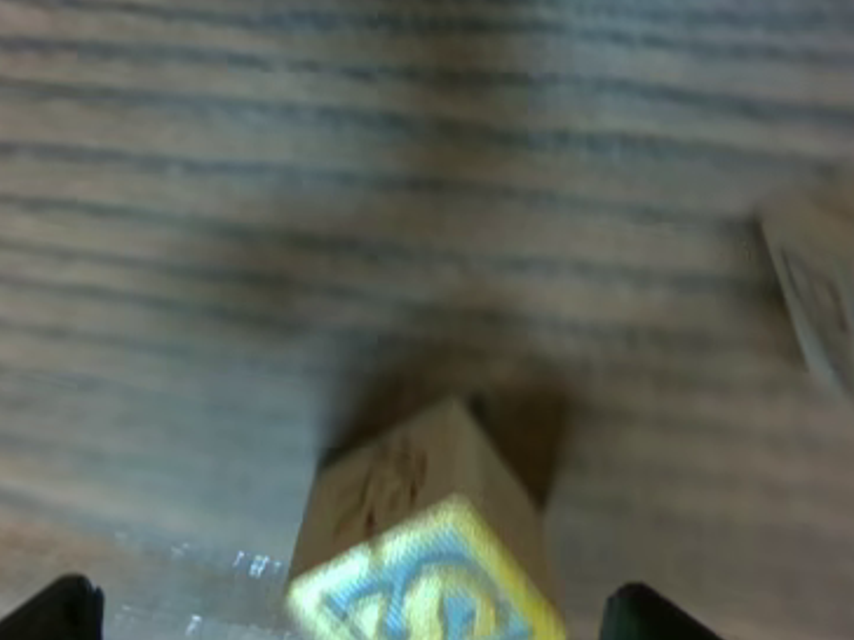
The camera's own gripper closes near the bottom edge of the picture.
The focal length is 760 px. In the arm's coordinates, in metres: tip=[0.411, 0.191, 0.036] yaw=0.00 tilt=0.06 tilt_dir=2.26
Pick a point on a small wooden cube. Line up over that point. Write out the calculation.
Small wooden cube: at (416, 601)
Going straight down, the gripper lands at: (372, 573)
Offset right in the picture ≈ 0.006 m
Offset up in the picture ≈ -0.004 m
Picture right, in the arm's axes = (cos(yaw), sin(yaw)) = (cos(0.00), sin(0.00)) = (1.000, 0.000)
Picture up, in the arm's axes = (-sin(yaw), cos(yaw)) = (0.000, 1.000)
Move = offset right × picture right + offset up × picture up = 0.006 × (1.000, 0.000) + (-0.004) × (0.000, 1.000) = (0.006, -0.004) m
Goal = tip + move = (0.411, 0.191) + (0.006, -0.004) = (0.417, 0.187) m
Distance to move = √(0.006² + (-0.004)²) = 0.007 m
Lined up before moving (within 0.02 m)? 0.007 < 0.02, so yes
